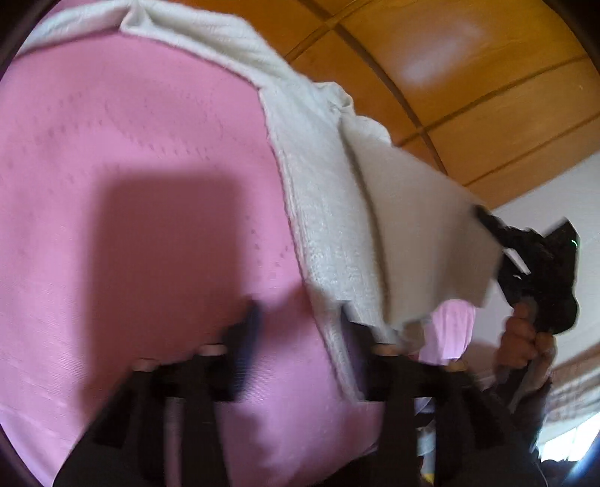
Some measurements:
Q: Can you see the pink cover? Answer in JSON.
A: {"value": true}
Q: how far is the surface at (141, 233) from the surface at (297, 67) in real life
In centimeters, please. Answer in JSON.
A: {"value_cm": 48.7}
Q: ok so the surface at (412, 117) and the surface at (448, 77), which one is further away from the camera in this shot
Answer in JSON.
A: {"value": "surface at (412, 117)"}
